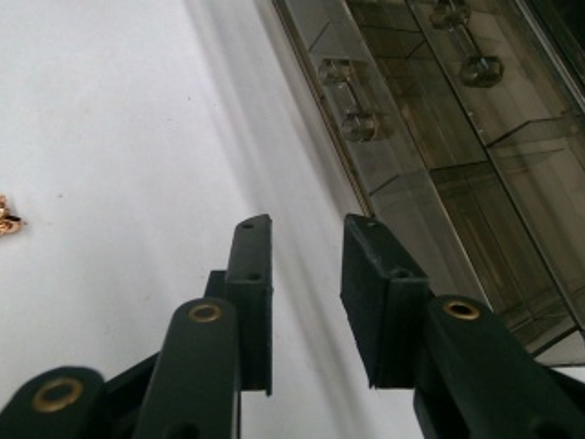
**If I'm looking through this camera, how far away is pixel (x=558, y=94)? (in cm) Tell me briefly.**
Looks like 13.1 cm.

**is pixel (x=189, y=419) behind pixel (x=556, y=253) depth-wise**
no

**So how far is pixel (x=558, y=94) from pixel (x=74, y=341)? (in cm) Tell me briefly.**
Around 17.8 cm.

**Which of these two is further from the camera: pixel (x=74, y=341), pixel (x=216, y=96)? Answer in a sentence.**
Pixel (x=216, y=96) is further.

**Given pixel (x=116, y=205) and pixel (x=521, y=397), return the one closer to the camera. Answer in a sentence.**
I'd say pixel (x=521, y=397).

**Distance from pixel (x=189, y=419) to pixel (x=216, y=96)? (in cm) Tell me briefly.**
Around 17.3 cm.

**How far are pixel (x=116, y=205) and pixel (x=521, y=397) from each other? (in cm) Tell me briefly.**
approx 14.4 cm

